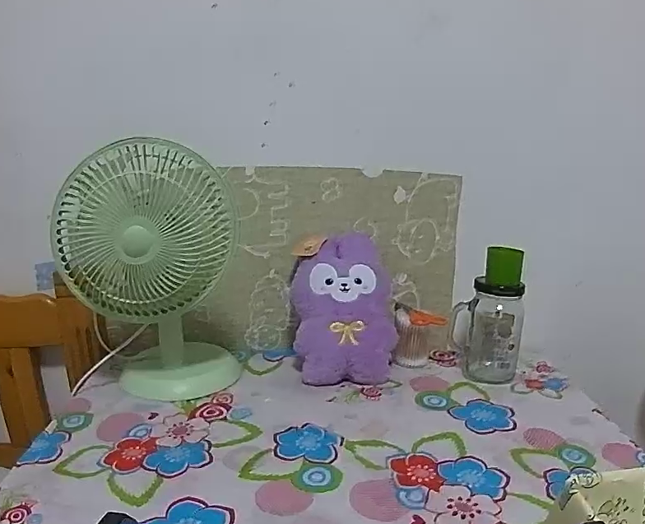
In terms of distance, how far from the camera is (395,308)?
79.1 centimetres

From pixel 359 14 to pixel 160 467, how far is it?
0.677 meters

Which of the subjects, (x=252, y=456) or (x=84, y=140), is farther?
(x=84, y=140)

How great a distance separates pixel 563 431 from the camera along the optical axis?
1.730 feet

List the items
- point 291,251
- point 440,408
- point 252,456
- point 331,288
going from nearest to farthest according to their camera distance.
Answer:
point 252,456, point 440,408, point 331,288, point 291,251

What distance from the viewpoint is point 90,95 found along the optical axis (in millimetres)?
717

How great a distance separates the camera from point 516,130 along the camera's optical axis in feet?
2.480

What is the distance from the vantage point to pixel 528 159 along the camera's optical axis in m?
0.764

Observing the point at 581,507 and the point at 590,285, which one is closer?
the point at 581,507

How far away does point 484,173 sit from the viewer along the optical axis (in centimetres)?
76.8

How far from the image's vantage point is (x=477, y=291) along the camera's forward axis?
0.671 meters

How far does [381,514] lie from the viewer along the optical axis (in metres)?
0.390

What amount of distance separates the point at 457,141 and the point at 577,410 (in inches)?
17.10

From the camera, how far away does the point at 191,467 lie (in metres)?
0.460

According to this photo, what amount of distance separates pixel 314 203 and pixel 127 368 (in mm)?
363

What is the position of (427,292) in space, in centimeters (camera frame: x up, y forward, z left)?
(-4.7, 79.7, -16.7)

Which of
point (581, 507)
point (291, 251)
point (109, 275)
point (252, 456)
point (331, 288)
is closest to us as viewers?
point (581, 507)

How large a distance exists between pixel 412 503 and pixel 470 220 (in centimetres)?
49.2

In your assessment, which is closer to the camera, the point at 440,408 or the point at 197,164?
the point at 197,164

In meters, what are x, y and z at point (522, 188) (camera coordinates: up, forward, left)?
(0.129, 0.772, -0.318)

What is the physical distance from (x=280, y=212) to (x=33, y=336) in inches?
17.82

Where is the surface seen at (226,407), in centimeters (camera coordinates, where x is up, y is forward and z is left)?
(-17.4, 59.3, 11.9)

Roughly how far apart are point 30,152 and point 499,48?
763 mm
